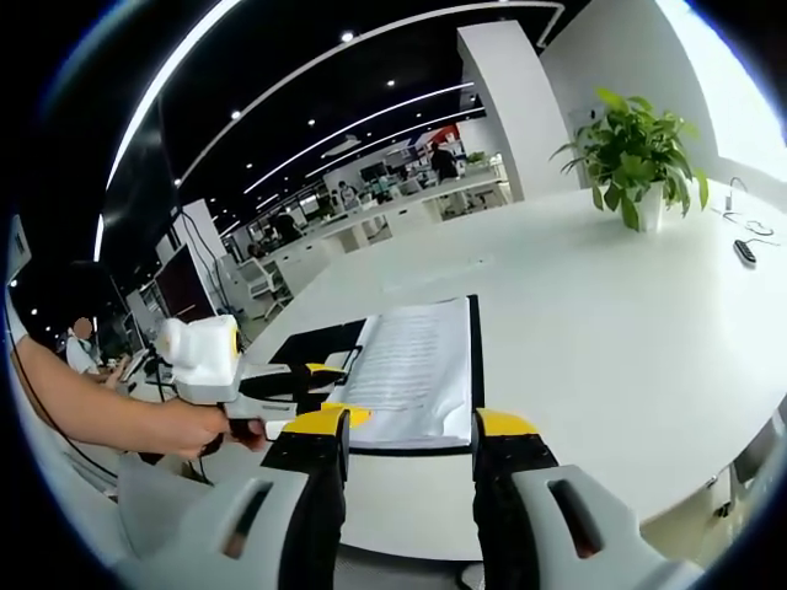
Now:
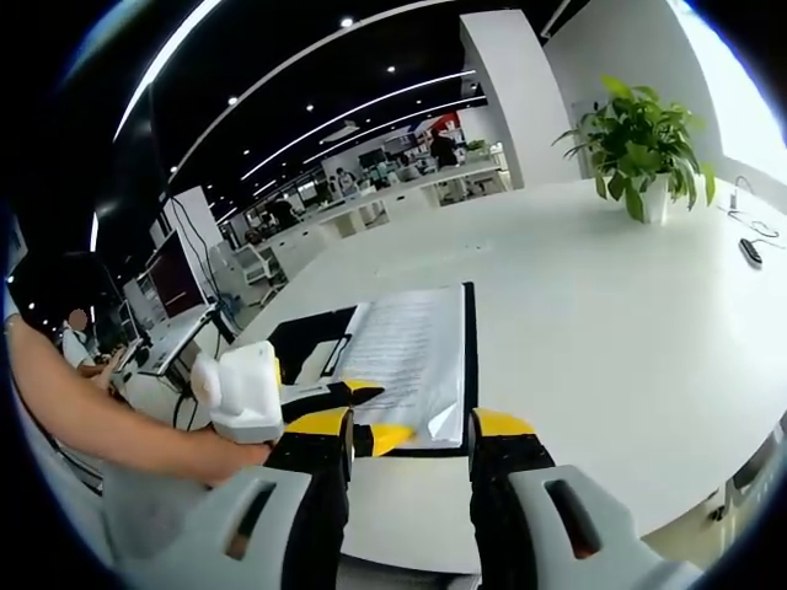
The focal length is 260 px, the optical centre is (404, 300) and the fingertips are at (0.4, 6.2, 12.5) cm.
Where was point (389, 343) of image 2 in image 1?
[398, 351]
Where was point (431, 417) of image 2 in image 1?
[438, 418]
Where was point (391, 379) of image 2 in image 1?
[401, 384]
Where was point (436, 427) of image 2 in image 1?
[443, 427]
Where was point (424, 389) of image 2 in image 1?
[433, 393]
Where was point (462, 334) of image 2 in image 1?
[468, 343]
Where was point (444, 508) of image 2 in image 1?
[451, 501]
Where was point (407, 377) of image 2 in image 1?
[416, 383]
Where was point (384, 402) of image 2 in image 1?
[394, 405]
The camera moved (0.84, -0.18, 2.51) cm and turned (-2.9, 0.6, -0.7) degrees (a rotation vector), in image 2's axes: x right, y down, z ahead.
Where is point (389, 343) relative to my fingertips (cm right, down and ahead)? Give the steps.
Same point in image 1: (398, 351)
Lens distortion: small
Corrected for the turn = (398, 351) rotated by (2.9, -0.6, 0.7) degrees = (395, 337)
Disparity in x = 395 - 389 = 6 px, too small to triangulate
Depth by eye ≈ 37.7 cm
Right of the camera = (x - centre x) × depth / focal length = (389 - 404) × 37.7 / 260 = -2.2 cm
Down from the camera = (y - centre y) × depth / focal length = (343 - 300) × 37.7 / 260 = 6.2 cm
Offset = (right, down, depth) - fingertips = (-2.2, 6.2, 37.7) - (0.4, 6.2, 12.5) = (-2.6, 0.0, 25.2) cm
Is that point where the fingertips would close? no
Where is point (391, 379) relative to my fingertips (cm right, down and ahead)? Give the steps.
Same point in image 1: (401, 384)
Lens distortion: small
Corrected for the turn = (401, 384) rotated by (2.9, -0.6, 0.7) degrees = (397, 370)
Disparity in y = 370 - 379 = -9 px, too small to triangulate
Depth by eye ≈ 31.2 cm
Right of the camera ≈ -1.6 cm
Down from the camera ≈ 9.8 cm
Offset = (right, down, depth) - fingertips = (-1.6, 9.8, 31.2) - (0.4, 6.2, 12.5) = (-2.0, 3.6, 18.7) cm
Is that point where the fingertips would close? no
